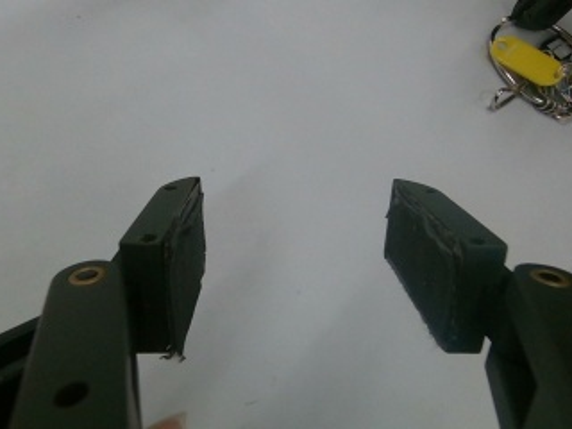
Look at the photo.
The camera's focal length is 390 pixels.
At what distance from the camera does the spot at pixel (297, 242) appear? No need to be exact. Reply in plain English. About 7 inches from the camera.
Determine whether the spot at pixel (249, 65) is positioned farther from the camera than the spot at pixel (95, 256). Write 1 for yes and 0 for no. 1
I need to know which is nearer the camera, the spot at pixel (526, 99) or the spot at pixel (154, 161). Reply in plain English. Should be the spot at pixel (154, 161).
